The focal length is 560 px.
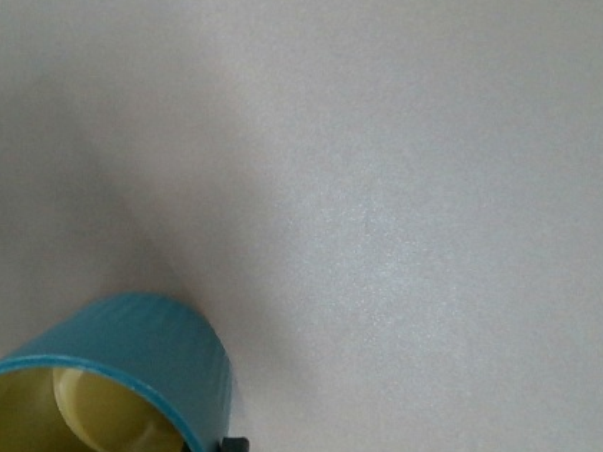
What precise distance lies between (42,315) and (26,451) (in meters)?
0.05

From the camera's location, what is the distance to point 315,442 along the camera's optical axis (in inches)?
8.91

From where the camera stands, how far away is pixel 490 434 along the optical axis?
23.4 centimetres

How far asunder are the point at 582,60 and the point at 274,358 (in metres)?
0.17

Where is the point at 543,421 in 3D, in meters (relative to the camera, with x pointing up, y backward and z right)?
(-0.082, -0.236, 0.101)

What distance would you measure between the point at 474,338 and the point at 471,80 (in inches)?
4.01

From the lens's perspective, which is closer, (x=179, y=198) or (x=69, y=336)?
(x=69, y=336)

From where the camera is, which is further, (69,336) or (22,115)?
(22,115)

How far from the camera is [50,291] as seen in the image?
0.21 m

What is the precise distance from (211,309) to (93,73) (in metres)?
0.10

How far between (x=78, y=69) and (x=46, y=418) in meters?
0.13

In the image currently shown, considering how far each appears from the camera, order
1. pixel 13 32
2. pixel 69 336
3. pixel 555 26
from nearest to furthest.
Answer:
pixel 69 336 → pixel 13 32 → pixel 555 26

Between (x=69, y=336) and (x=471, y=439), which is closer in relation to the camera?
(x=69, y=336)

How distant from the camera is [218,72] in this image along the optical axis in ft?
0.69

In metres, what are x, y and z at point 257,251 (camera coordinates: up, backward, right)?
(-0.010, -0.218, -0.018)

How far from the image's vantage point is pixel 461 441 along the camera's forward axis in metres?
0.23

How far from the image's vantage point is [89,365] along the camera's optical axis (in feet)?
0.42

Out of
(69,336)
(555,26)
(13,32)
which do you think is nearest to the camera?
(69,336)

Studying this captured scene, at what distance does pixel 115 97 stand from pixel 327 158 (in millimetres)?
84

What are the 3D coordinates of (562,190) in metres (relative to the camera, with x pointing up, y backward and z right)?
(0.013, -0.229, 0.102)

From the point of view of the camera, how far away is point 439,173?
223mm

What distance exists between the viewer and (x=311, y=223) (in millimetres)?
220

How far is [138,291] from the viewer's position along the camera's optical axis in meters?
0.21
